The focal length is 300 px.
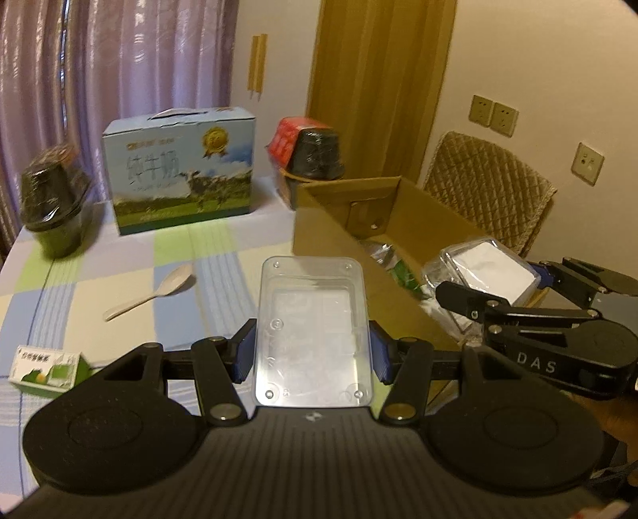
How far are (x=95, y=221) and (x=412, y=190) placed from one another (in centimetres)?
63.8

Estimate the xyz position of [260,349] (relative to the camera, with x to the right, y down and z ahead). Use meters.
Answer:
(-0.023, 0.041, 0.124)

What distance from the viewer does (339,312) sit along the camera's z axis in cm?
13.8

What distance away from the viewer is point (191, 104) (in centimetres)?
118.1

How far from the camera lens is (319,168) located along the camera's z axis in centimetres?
55.1

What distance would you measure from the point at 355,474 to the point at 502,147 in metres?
0.95

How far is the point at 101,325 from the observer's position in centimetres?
32.5

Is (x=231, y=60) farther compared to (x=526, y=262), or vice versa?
(x=231, y=60)

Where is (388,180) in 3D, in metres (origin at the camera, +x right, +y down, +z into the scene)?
(0.131, -0.132, 0.507)

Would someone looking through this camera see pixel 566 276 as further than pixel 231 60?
No

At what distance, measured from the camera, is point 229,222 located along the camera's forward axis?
0.56 meters

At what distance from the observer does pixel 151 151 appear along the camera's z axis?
42.3 centimetres

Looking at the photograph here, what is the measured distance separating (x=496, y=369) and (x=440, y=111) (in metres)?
1.04

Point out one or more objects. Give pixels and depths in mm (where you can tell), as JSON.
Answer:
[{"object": "little box", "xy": [48, 369]}, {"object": "brown cardboard box", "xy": [331, 236], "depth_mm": 376}, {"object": "pale spoon", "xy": [175, 279], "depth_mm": 403}, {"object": "clear plastic tub", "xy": [313, 329]}, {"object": "padded chair", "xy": [491, 188], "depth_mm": 742}, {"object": "dark wrapped pot", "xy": [54, 204]}]

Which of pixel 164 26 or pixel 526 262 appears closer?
pixel 526 262

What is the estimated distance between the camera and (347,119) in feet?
2.50

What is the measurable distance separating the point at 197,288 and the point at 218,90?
1178 mm

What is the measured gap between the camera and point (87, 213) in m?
0.47
